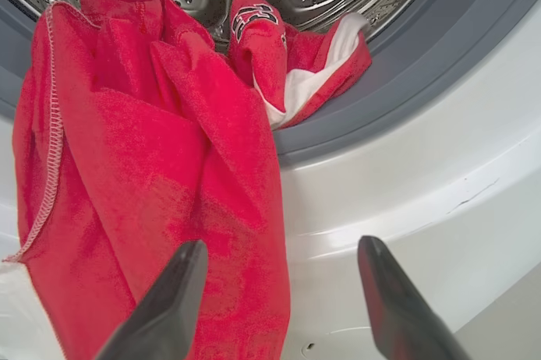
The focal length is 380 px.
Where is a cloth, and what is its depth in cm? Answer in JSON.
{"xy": [147, 115], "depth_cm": 17.5}
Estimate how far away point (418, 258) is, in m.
0.294
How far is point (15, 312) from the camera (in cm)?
23.0
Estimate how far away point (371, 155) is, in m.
0.238
